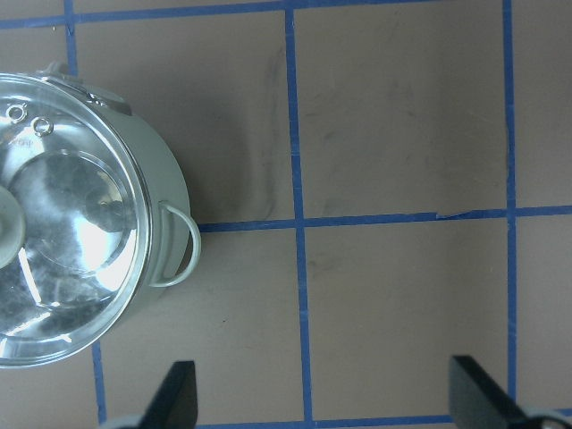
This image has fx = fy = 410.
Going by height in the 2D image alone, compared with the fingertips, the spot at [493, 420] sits lower.
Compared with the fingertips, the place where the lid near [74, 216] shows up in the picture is higher.
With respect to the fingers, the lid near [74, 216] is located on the left.
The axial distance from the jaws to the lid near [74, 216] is 21 centimetres.
